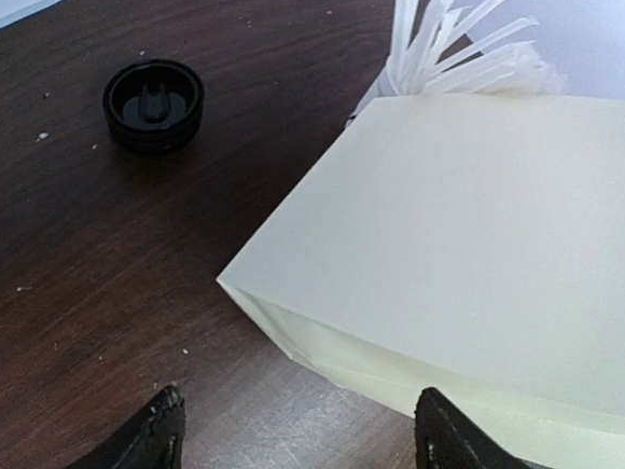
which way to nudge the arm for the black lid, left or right left
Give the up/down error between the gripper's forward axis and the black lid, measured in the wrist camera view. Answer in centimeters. 6.6 up
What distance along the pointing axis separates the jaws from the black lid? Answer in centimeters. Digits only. 25.5
